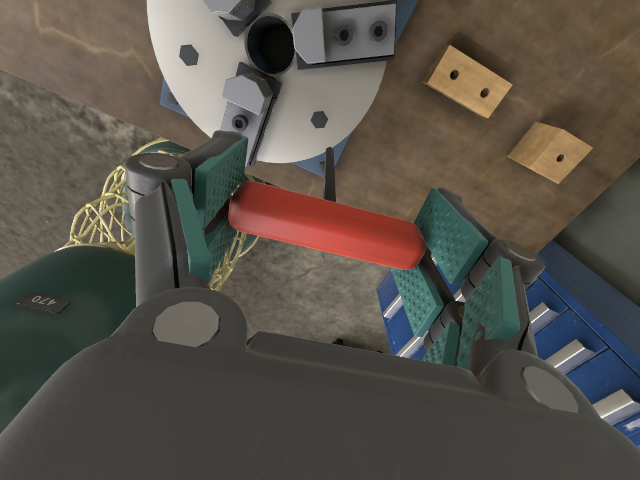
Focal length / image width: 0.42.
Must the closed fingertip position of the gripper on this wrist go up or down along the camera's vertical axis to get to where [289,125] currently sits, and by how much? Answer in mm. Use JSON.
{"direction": "up", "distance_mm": 109}

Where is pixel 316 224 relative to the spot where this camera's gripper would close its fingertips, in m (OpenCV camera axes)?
(-0.005, 0.002, -0.017)

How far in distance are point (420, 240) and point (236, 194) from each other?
0.077 m

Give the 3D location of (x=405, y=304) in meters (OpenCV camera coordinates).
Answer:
(0.040, 0.030, 0.131)

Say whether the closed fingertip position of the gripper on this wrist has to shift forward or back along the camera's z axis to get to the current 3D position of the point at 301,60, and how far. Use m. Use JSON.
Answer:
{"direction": "forward", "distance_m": 0.119}

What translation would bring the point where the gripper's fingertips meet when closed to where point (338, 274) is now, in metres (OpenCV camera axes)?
(0.096, 0.195, 1.403)

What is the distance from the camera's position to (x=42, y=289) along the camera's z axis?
47.2 centimetres

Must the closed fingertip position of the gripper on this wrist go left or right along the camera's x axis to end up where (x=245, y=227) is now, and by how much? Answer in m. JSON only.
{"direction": "left", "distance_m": 0.034}

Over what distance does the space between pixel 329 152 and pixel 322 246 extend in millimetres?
116

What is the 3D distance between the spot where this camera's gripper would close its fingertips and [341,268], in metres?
1.394

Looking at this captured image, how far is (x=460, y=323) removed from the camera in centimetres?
10.1

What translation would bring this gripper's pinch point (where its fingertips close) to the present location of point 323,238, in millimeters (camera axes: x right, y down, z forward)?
(-3, 8, -14)

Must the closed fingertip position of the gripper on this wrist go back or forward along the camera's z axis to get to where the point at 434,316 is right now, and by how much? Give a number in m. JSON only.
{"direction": "back", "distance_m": 0.018}

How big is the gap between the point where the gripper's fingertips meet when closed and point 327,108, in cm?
19.4

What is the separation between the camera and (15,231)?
54.71 inches

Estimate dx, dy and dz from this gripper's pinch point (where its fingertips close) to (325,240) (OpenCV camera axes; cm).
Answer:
(-0.2, 0.8, -1.3)

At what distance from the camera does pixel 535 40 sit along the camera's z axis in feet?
1.046

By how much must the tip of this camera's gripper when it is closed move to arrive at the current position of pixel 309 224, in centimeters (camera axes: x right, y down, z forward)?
(-0.8, 0.2, -1.7)

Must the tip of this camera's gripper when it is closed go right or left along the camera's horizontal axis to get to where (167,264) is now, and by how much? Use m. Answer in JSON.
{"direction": "left", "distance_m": 0.032}

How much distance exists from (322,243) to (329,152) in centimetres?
11.6
